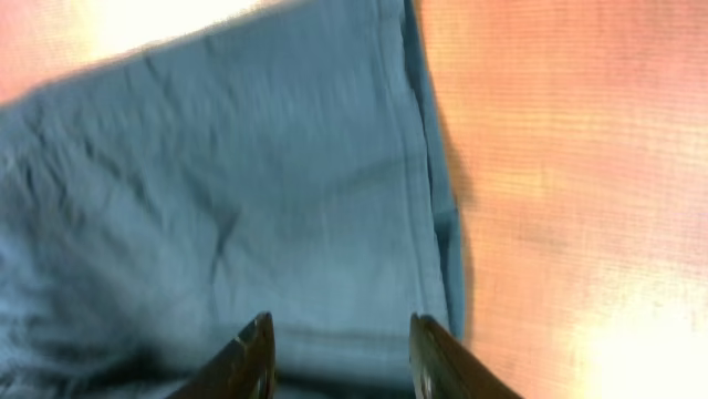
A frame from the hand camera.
From the surface at (531,362) to the surface at (434,299) it is 0.06 m.
From the viewpoint of this photo, the surface at (104,80) is 0.23 m away.
Of the surface at (533,83) and the surface at (434,299), the more distant from the viewpoint is the surface at (434,299).
The z-distance from the camera to the surface at (531,362) is 0.19 m.
Weighing the surface at (383,197) against the surface at (314,339) for camera distance, the nearer is the surface at (383,197).
From the surface at (314,339) to the surface at (383,197) it is 0.11 m.
